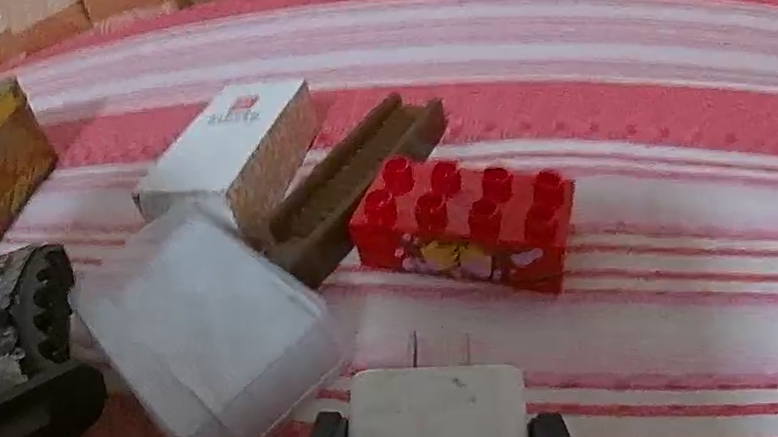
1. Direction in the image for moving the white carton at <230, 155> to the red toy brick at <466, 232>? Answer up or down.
down
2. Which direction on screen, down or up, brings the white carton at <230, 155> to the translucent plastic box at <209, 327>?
down
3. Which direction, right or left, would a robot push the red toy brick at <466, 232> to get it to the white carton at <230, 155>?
left
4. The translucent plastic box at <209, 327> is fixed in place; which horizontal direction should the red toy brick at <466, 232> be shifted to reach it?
left
